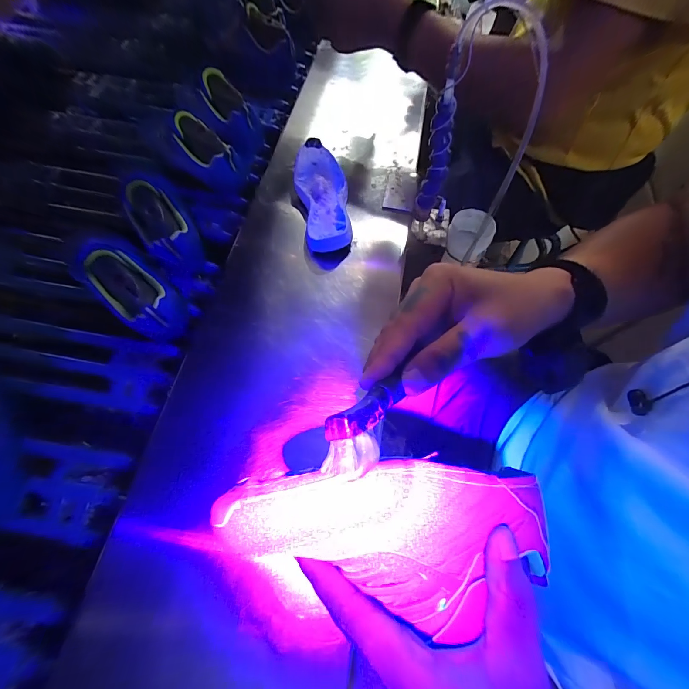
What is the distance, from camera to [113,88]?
0.69m

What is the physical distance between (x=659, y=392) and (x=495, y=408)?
0.18m

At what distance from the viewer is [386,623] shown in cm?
15.3

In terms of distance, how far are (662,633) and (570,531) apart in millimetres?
80

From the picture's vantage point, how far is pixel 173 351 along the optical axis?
0.42 metres

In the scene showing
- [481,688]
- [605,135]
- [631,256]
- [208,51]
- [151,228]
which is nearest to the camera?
[481,688]

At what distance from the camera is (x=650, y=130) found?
0.53m

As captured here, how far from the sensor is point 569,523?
249mm

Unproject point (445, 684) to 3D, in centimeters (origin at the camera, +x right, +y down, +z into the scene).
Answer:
(4.6, 15.4, 14.1)

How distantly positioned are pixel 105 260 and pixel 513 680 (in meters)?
0.49

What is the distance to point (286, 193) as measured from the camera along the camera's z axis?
0.52 m

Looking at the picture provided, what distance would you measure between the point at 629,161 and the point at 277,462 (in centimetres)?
77.2

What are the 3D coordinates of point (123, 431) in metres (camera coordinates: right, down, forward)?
(-0.260, 0.104, 0.384)

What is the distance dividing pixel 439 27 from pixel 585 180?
1.253 feet

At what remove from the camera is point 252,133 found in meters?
0.58

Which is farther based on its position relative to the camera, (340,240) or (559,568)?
(340,240)

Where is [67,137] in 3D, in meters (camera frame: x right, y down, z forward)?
(-0.504, -0.376, 0.609)

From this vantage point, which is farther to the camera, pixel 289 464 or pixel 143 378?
pixel 143 378

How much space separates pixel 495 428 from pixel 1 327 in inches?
26.01

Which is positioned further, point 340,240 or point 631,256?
point 340,240

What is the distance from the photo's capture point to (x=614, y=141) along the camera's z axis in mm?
543

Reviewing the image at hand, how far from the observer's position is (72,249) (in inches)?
19.54

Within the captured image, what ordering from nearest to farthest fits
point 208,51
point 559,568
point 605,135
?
point 559,568, point 605,135, point 208,51
